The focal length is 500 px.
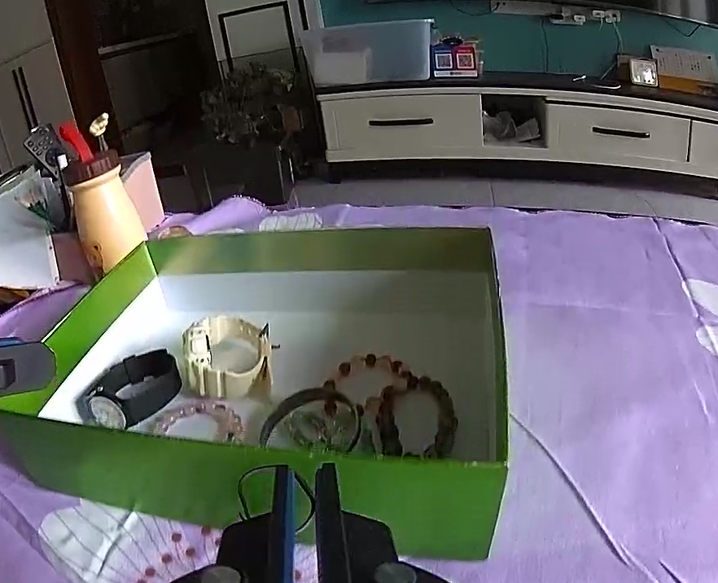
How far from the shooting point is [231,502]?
211 millimetres

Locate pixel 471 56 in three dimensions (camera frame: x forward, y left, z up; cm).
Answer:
(171.5, -43.7, 89.0)

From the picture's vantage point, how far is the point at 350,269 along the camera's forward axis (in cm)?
36.8

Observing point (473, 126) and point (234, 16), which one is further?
point (234, 16)

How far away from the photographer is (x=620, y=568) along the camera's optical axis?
0.187m

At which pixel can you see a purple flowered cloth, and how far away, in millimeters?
[681, 433], 250 millimeters

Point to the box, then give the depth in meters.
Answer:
(437, 501), 0.183 meters

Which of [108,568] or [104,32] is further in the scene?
[104,32]

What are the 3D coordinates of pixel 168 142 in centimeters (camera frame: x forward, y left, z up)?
(313.5, 125.8, 104.6)

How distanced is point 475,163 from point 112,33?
2.932m

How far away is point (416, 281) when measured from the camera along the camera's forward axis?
0.364 m

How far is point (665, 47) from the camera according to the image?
163.9cm

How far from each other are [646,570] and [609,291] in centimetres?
25.1

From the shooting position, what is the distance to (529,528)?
21.6 centimetres

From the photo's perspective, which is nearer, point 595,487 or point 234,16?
point 595,487

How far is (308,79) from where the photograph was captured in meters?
1.883

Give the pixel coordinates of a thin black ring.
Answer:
(254, 486)

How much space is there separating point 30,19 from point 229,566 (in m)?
3.000

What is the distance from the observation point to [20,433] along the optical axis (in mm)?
218

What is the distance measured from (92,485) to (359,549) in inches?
8.46
